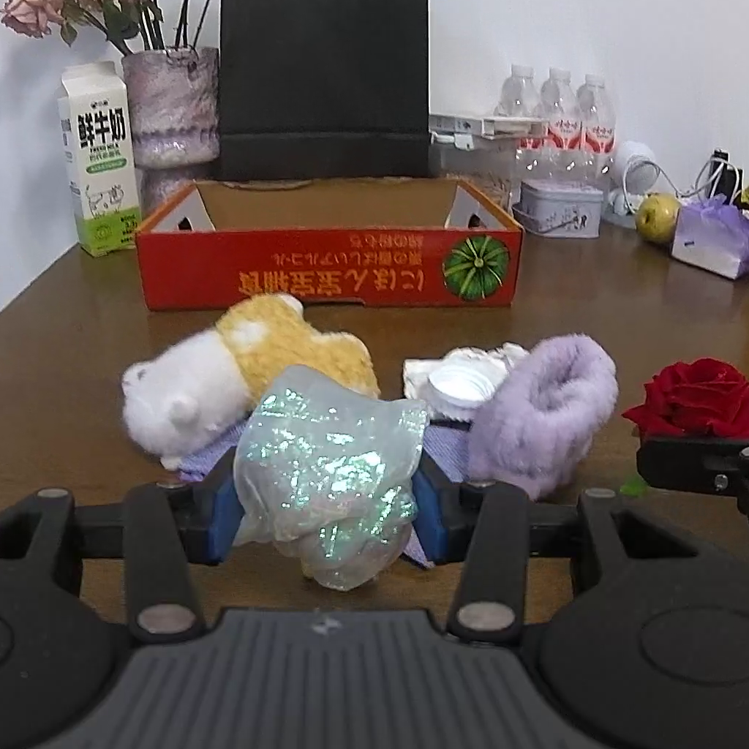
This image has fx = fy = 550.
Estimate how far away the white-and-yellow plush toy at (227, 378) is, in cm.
29.0
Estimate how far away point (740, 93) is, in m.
0.704
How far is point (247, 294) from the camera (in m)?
0.458
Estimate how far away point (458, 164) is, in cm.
65.9
